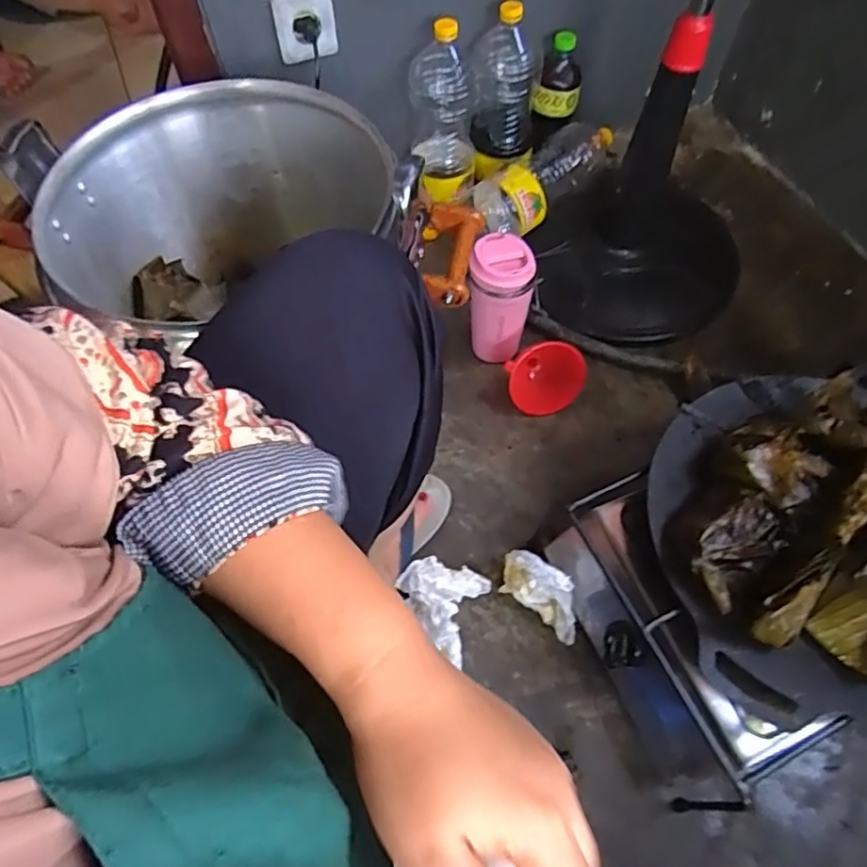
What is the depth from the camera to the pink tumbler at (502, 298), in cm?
83.0
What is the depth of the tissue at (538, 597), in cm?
70.0
